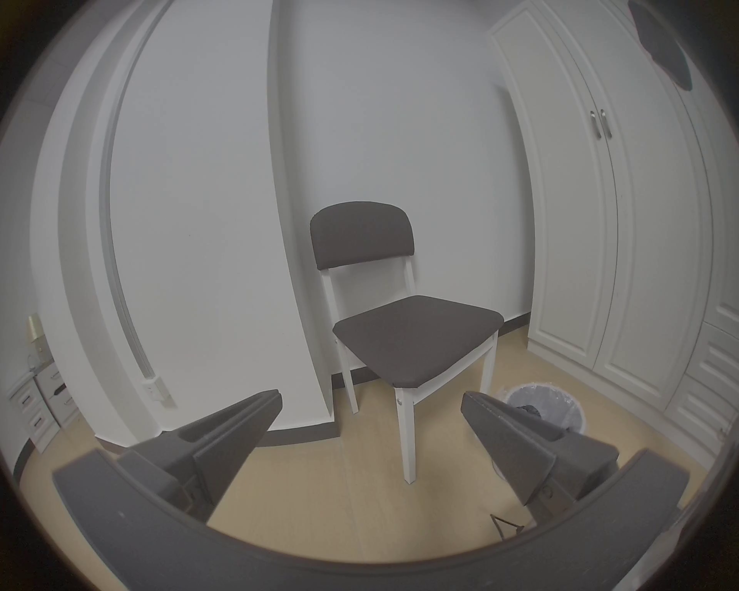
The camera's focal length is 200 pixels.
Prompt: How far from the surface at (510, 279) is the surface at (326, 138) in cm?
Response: 121.4

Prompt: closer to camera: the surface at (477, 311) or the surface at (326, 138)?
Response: surface at (477, 311)

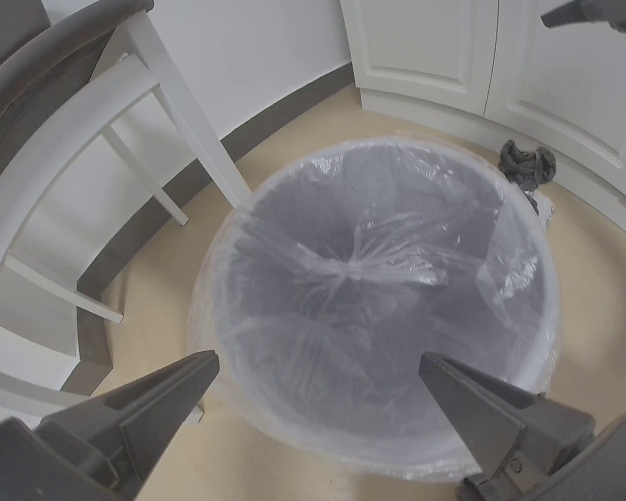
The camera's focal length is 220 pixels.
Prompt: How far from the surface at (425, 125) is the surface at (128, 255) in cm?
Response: 98.9

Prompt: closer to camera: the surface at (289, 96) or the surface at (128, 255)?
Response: surface at (128, 255)

